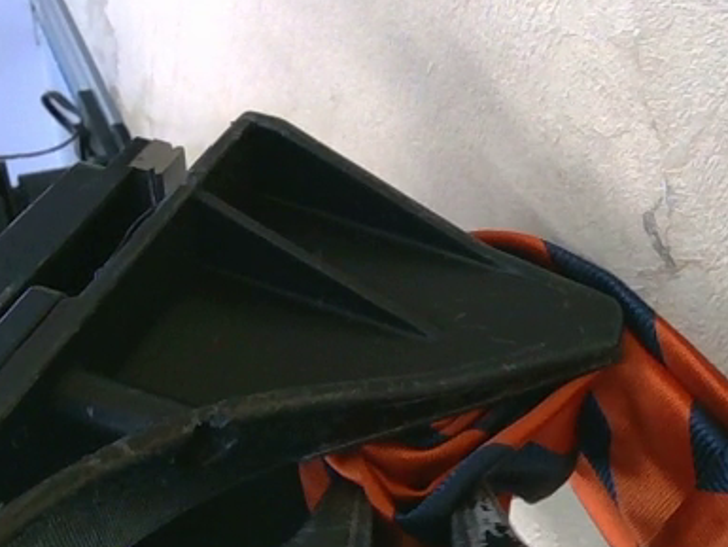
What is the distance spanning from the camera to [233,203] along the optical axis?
0.152 m

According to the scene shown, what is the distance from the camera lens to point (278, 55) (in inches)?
11.46

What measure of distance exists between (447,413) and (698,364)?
1.77 inches

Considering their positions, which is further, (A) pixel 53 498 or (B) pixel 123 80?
(B) pixel 123 80

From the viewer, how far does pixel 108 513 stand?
0.361 ft

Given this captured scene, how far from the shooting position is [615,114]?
0.147 meters

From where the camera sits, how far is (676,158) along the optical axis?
13.7 cm

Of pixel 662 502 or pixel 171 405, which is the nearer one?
pixel 171 405

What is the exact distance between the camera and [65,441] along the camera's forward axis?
0.383 ft

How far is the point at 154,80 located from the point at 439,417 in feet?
1.244

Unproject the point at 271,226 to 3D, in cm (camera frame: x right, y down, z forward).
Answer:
(-1.7, -0.9, 15.3)

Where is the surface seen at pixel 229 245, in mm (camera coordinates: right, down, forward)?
(-22, -5, 141)

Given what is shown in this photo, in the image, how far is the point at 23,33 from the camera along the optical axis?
812 millimetres

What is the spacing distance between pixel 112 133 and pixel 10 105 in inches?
12.69

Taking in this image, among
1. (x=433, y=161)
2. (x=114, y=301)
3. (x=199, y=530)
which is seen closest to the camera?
(x=114, y=301)

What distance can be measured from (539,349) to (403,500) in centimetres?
3.5

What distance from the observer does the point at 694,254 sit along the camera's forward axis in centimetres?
13.8

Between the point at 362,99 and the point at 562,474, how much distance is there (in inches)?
4.96

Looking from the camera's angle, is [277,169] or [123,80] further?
[123,80]

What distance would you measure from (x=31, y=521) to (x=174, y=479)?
0.020 metres

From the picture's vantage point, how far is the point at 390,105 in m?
0.225

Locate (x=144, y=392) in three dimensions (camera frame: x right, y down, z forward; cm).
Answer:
(-3.1, 1.7, 12.1)

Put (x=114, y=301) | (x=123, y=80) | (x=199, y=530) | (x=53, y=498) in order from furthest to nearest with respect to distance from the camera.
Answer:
(x=123, y=80)
(x=199, y=530)
(x=114, y=301)
(x=53, y=498)
